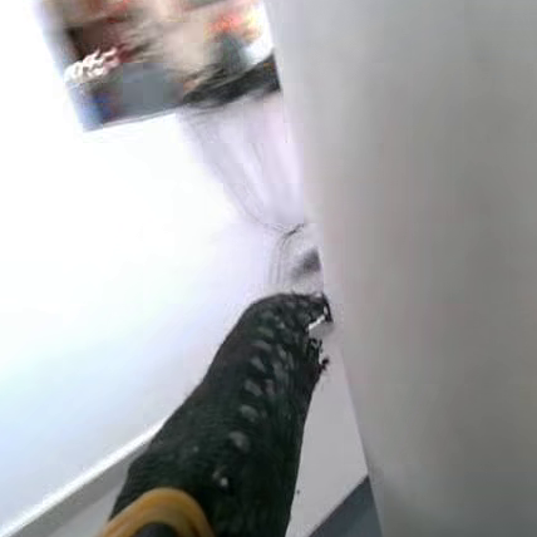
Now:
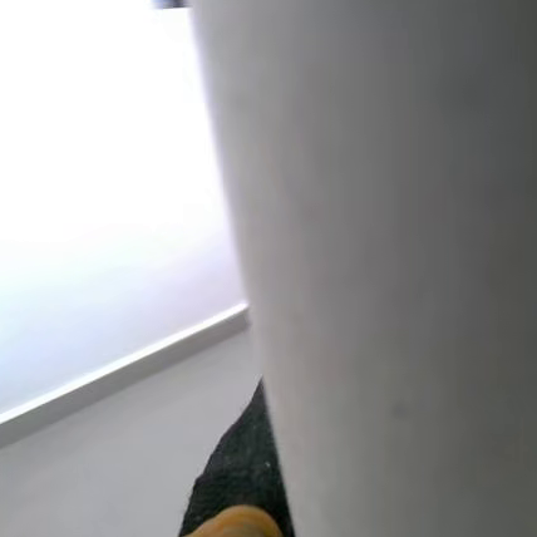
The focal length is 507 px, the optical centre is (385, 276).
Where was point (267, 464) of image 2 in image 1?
on the gripper
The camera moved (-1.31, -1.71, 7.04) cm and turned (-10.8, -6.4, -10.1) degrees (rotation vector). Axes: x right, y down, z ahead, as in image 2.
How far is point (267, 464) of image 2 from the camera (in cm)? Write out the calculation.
In image 1: it moves with the camera, so can't triangulate
Depth ≈ 7.1 cm
